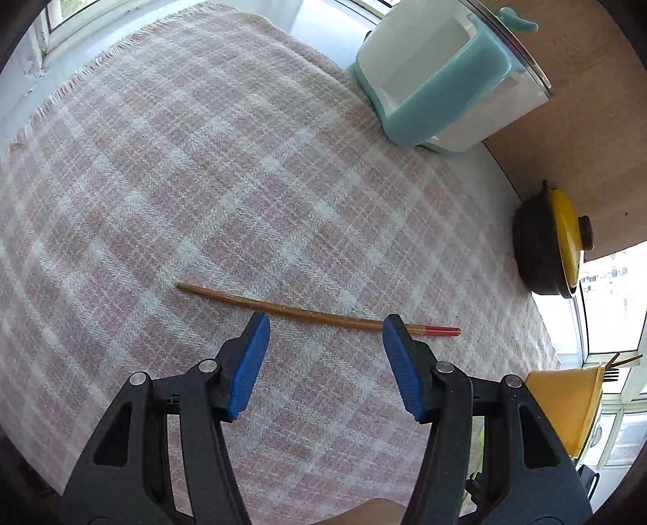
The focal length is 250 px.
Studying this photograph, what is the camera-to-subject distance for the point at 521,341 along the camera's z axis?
0.829 ft

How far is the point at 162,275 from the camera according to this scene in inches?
4.75

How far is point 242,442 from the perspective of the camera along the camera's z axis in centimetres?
11.9

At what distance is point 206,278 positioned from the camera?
13.2cm

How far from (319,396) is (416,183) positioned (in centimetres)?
18.9

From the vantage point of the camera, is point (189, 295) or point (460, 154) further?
point (460, 154)

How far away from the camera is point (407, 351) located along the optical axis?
8.6 cm

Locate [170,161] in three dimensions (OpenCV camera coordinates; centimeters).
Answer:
(-10.0, -6.1, 13.2)

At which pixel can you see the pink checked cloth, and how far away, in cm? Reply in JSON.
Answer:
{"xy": [201, 182], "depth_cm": 13.9}

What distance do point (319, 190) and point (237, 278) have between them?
0.265ft

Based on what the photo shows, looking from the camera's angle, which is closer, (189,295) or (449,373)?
(449,373)

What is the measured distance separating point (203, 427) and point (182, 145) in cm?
16.0

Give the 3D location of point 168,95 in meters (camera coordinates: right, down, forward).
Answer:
(-0.120, -0.123, 0.135)

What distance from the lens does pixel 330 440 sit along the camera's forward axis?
140 mm

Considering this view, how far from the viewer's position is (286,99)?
0.564ft

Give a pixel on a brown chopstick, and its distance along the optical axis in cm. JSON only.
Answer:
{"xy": [307, 313], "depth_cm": 14.9}

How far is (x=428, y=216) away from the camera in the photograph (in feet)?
0.674

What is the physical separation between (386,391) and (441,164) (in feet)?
0.734

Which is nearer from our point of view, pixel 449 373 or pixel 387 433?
pixel 449 373
